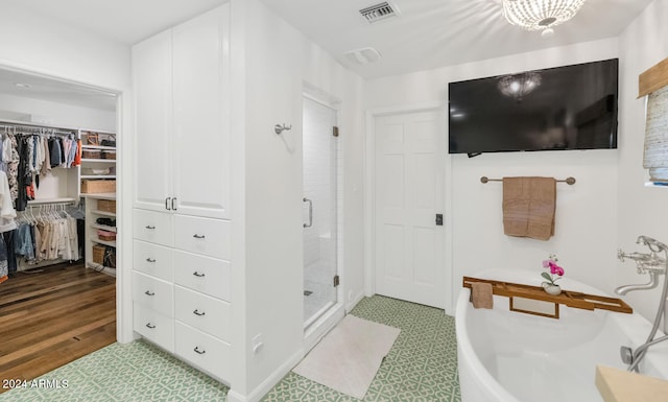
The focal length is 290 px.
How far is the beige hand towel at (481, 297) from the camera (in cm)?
202.3
